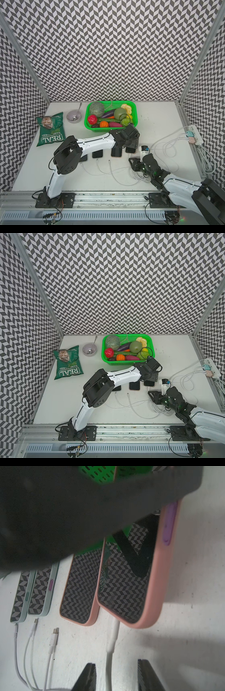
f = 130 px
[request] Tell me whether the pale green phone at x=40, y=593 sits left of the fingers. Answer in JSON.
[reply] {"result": true}
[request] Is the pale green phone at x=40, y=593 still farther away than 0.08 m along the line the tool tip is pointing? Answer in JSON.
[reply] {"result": true}
